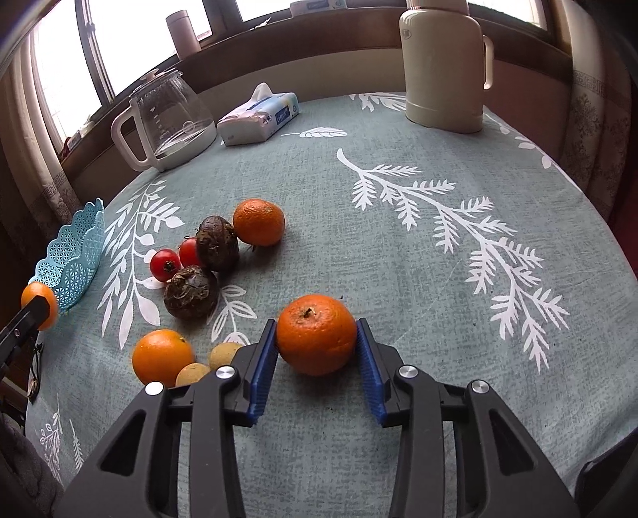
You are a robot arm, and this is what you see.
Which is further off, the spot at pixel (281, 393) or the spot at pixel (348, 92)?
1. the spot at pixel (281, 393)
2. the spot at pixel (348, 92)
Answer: 2
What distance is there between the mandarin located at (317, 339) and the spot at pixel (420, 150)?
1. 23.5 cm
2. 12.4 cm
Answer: 1
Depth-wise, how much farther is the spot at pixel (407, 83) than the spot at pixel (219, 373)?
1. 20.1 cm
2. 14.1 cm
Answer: 1
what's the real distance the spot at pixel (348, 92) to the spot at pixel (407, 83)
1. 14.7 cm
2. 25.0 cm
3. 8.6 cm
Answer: 2
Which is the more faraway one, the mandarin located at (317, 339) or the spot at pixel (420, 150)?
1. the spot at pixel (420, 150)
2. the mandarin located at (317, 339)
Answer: 1
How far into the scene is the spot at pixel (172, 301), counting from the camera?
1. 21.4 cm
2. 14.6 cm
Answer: 2
